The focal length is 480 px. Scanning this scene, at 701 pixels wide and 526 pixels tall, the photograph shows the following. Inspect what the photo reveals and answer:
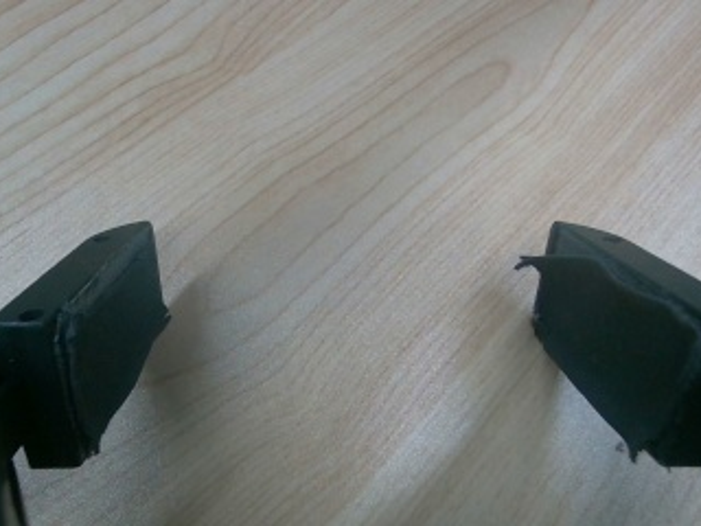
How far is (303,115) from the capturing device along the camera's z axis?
125 millimetres

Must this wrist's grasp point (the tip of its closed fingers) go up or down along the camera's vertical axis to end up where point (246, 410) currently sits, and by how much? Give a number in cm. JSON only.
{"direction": "down", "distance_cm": 2.8}

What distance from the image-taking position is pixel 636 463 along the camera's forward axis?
9.7 centimetres

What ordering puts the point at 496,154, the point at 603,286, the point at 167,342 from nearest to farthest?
the point at 603,286
the point at 167,342
the point at 496,154

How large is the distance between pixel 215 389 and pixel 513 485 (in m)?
0.061

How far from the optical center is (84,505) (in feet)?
0.280

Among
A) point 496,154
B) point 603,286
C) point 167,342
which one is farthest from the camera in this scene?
point 496,154

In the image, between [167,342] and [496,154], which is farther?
[496,154]

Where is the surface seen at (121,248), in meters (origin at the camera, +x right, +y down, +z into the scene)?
(-0.038, -0.002, 0.075)

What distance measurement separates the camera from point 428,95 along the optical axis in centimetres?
13.0

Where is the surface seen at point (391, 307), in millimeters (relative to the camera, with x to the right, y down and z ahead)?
(9, 10, 106)

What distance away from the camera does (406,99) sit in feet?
0.423

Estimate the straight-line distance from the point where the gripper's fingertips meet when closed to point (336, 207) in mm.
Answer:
16

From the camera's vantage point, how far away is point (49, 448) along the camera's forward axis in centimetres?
6.1

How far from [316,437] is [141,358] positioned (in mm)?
37

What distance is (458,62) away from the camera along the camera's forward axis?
136 mm

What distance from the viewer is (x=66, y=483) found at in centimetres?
8.7

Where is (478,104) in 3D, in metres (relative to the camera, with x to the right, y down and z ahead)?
(0.034, -0.043, 0.130)

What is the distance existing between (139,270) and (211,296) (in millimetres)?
27

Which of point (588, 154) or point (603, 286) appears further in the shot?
point (588, 154)

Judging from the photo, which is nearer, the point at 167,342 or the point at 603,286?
the point at 603,286

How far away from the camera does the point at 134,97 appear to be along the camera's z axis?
123 millimetres

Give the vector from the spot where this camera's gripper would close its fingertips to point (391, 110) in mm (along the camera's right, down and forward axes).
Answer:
(9, -42, 15)

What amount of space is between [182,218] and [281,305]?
0.032 metres

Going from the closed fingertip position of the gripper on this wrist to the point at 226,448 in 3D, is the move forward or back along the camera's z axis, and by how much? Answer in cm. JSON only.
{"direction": "back", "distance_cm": 2.1}

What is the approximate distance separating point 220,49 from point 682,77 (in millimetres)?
130
